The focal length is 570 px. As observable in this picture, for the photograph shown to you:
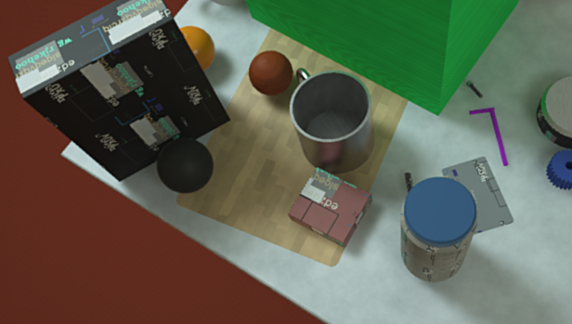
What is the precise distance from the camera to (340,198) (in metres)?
0.65

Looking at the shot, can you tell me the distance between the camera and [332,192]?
65.5 cm

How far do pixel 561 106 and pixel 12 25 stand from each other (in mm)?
1919

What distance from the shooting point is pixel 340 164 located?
2.178 feet

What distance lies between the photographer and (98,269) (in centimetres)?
158.5

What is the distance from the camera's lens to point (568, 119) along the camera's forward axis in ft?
2.05

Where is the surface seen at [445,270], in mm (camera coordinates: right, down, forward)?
(160, 109, 565)

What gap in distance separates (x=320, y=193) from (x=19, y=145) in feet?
4.73

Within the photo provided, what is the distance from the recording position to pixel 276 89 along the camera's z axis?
2.348 feet

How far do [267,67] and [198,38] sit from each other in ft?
0.35

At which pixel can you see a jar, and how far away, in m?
(436, 227), 0.493 m

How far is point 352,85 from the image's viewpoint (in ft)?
2.15

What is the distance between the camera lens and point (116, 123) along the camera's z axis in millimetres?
645

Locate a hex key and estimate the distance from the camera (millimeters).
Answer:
(496, 131), 667 millimeters

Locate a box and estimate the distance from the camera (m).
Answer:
[120,83], 0.598 m

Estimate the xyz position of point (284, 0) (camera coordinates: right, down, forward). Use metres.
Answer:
(-0.001, -0.199, 0.707)
